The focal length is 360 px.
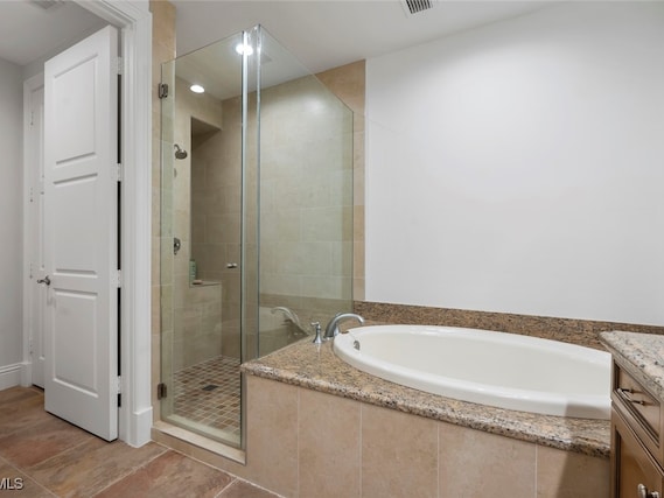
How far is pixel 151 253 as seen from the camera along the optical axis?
1862mm

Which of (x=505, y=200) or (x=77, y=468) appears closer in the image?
(x=77, y=468)

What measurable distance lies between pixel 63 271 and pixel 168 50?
55.1 inches

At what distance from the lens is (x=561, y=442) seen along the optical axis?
1.04 meters

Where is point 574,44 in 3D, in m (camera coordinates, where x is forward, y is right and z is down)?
(2.04, 1.34, -1.13)

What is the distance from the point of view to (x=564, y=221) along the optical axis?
2.08 meters

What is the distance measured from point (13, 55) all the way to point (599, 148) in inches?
152

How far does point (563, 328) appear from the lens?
6.82 ft

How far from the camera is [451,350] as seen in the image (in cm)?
210

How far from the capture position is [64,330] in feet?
6.66

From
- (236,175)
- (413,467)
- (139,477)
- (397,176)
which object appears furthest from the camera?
(397,176)

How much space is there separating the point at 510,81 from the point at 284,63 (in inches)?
53.1

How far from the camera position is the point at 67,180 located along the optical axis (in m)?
1.98

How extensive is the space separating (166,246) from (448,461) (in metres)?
1.66

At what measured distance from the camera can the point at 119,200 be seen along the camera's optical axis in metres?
1.84

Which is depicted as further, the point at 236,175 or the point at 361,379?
the point at 236,175

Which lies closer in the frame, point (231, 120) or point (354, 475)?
point (354, 475)

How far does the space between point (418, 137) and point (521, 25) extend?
32.5 inches

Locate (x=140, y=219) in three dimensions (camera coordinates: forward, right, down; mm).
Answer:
(1811, -992, -151)

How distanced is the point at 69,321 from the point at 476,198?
2537mm

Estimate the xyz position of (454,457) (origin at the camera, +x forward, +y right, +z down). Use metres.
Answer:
(1.16, 0.39, 0.67)

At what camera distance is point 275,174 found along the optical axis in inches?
79.8

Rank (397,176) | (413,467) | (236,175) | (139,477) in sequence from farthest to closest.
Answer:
(397,176), (236,175), (139,477), (413,467)
